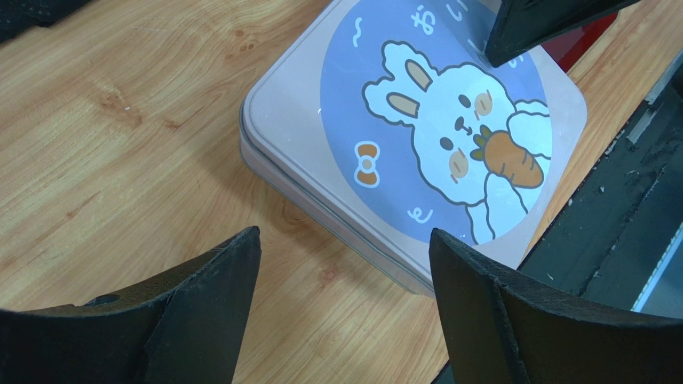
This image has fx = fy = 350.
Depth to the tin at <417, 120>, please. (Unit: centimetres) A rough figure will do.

The depth is 20 cm.

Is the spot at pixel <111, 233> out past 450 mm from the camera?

No.

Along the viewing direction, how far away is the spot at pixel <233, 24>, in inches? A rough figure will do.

Around 9 in.

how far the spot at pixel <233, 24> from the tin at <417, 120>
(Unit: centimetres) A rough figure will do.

Best guess: 14 cm.

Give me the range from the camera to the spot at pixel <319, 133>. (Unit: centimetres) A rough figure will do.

That's 18 cm.

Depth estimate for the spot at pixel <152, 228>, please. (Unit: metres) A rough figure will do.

Roughly 0.21 m.

